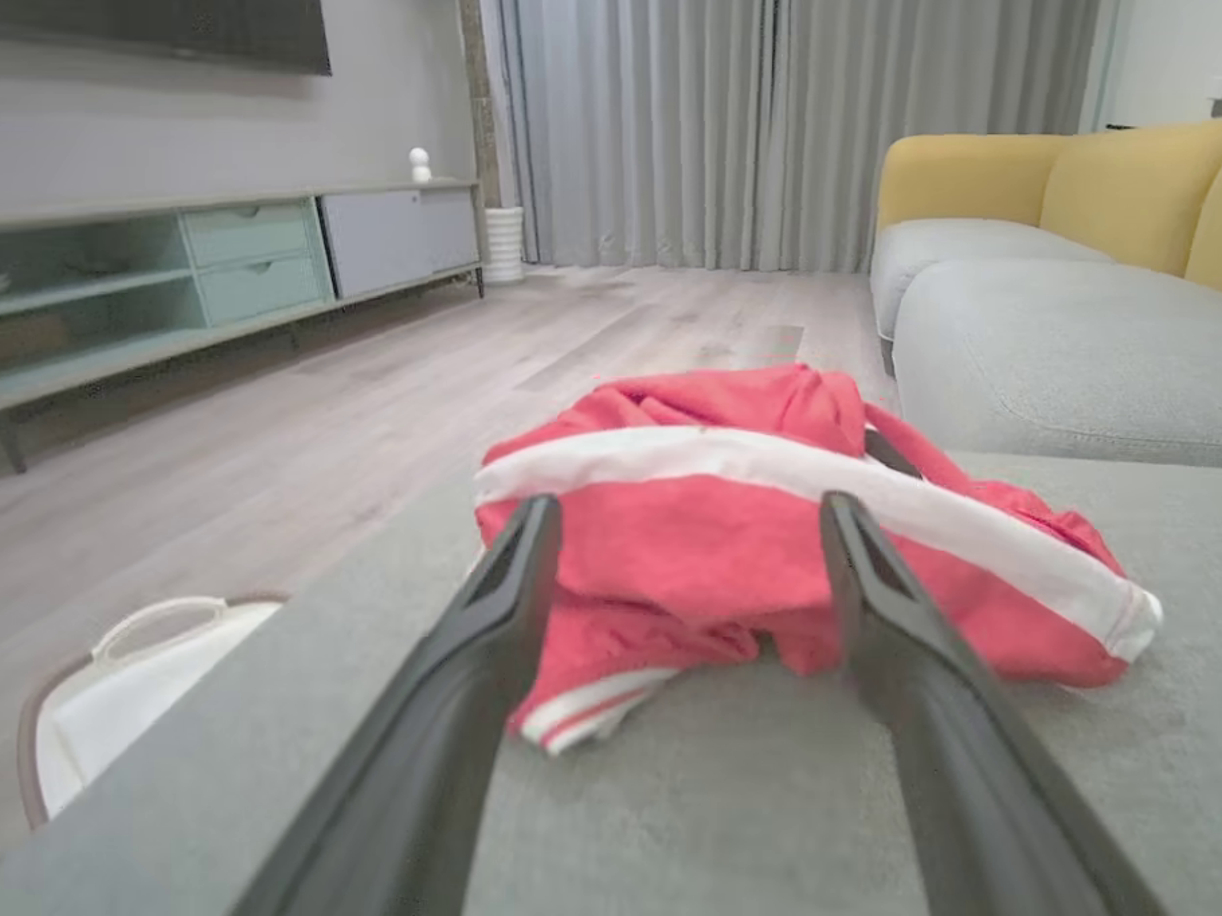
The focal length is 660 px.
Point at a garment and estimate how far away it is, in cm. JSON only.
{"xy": [768, 541], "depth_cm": 20.3}
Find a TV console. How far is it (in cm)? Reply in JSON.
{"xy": [161, 286], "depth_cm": 165.7}
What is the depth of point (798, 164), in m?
3.45
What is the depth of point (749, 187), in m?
3.54
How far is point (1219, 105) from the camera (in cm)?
187.3
